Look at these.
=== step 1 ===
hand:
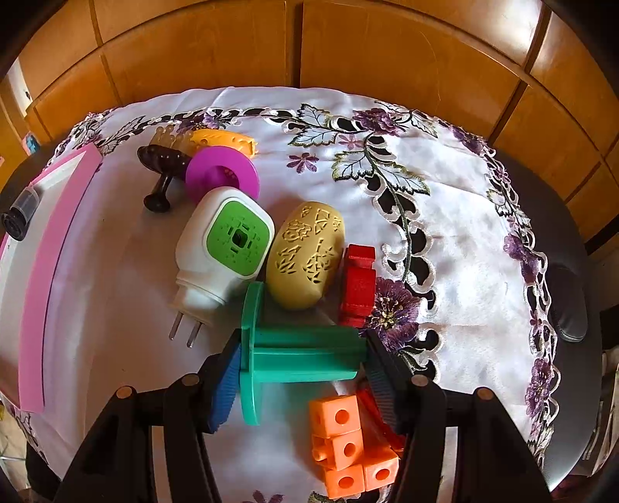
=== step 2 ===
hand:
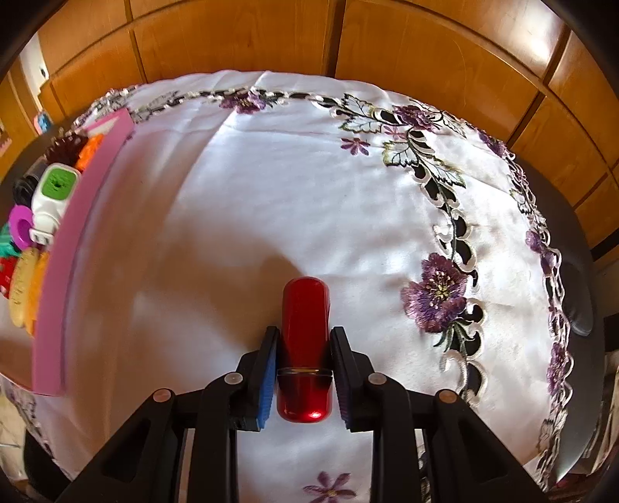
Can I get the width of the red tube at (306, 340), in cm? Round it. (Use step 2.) 2 cm
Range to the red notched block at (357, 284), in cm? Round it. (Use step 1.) 12 cm
